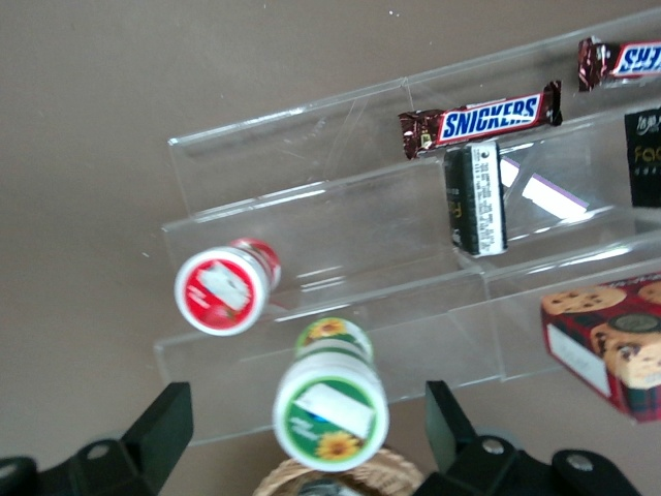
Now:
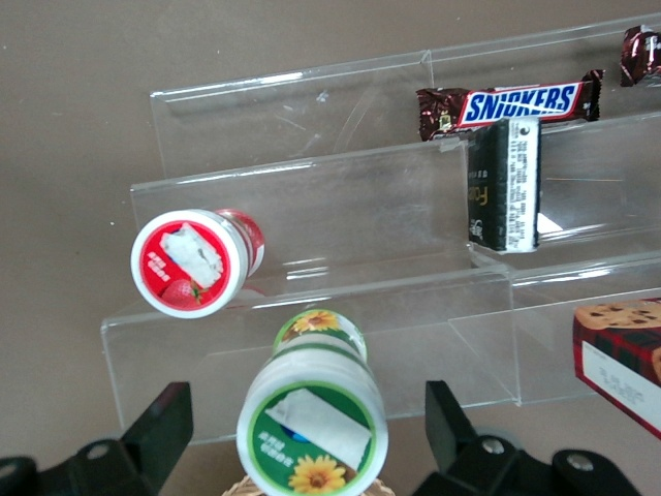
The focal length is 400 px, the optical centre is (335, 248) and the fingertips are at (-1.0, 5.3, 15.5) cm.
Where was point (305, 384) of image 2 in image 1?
[322, 379]
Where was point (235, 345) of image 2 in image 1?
[264, 351]
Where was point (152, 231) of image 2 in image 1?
[189, 269]
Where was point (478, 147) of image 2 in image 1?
[450, 168]
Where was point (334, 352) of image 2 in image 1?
[342, 354]
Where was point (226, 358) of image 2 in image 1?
[257, 361]
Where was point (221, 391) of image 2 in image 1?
[257, 391]
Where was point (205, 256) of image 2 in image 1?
[234, 285]
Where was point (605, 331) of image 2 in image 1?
[561, 315]
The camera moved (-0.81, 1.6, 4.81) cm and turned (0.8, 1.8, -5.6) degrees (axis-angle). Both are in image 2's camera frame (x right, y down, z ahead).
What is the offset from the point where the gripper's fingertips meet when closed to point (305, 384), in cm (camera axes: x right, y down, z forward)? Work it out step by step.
Same point in image 1: (322, 379)
Lens distortion: small
Corrected for the turn = (322, 379) rotated by (-0.8, -1.8, 5.6) degrees = (296, 383)
Parallax in x = 296 - 305 = -9 px, too small to triangulate
Depth by eye ≈ 13.7 cm
Right of the camera = (x - centre x) * depth / focal length = (305 - 335) * 13.7 / 400 = -1.0 cm
Down from the camera = (y - centre y) * depth / focal length = (384 - 248) * 13.7 / 400 = 4.7 cm
Offset = (right, down, depth) - fingertips = (-1.0, 4.7, 13.7) - (-1.0, 5.3, 15.5) = (0.0, -0.6, -1.8) cm
Between the fingers? yes
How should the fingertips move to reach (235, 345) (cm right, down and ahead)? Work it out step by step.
Same point in image 1: (264, 351)
Lens distortion: small
Corrected for the turn = (264, 351) rotated by (-0.8, -1.8, 5.6) degrees = (241, 350)
Parallax in x = 241 - 235 = 6 px, too small to triangulate
Depth by eye ≈ 23.1 cm
Right of the camera = (x - centre x) * depth / focal length = (235 - 335) * 23.1 / 400 = -5.8 cm
Down from the camera = (y - centre y) * depth / focal length = (345 - 248) * 23.1 / 400 = 5.6 cm
Offset = (right, down, depth) - fingertips = (-5.8, 5.6, 23.1) - (-1.0, 5.3, 15.5) = (-4.8, 0.3, 7.6) cm
Between the fingers? no
